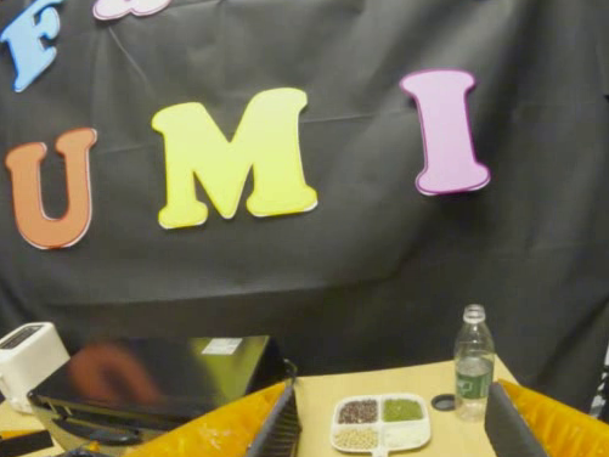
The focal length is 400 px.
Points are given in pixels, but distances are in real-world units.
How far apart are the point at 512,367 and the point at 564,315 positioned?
200 millimetres

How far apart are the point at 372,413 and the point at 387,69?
77.2 centimetres

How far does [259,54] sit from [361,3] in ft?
0.899

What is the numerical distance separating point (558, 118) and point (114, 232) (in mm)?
1068

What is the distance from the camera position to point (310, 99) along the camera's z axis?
2.637 feet

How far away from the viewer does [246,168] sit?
82.6 centimetres

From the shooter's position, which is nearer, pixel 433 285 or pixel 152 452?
pixel 152 452

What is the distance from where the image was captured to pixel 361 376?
0.715 m

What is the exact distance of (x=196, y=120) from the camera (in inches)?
32.34

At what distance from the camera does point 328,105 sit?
0.801m

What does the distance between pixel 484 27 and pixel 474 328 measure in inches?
29.31

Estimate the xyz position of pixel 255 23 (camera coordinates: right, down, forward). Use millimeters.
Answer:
(-138, -532, 782)

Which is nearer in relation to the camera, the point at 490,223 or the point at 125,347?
the point at 125,347

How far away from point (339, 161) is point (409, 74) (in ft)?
0.880

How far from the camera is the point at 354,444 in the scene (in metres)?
0.502

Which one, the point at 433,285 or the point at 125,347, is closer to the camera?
the point at 125,347

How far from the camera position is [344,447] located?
498 millimetres

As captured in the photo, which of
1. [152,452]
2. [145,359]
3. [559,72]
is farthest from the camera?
[559,72]

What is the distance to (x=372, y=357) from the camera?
833 mm

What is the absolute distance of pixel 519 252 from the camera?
782 mm

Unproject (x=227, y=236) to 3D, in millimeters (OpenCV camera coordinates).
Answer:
(-169, 19, 841)

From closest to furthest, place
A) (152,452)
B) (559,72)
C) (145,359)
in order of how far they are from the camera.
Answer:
(152,452) < (145,359) < (559,72)

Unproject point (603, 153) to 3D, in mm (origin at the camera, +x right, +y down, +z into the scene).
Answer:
(685, -210, 694)
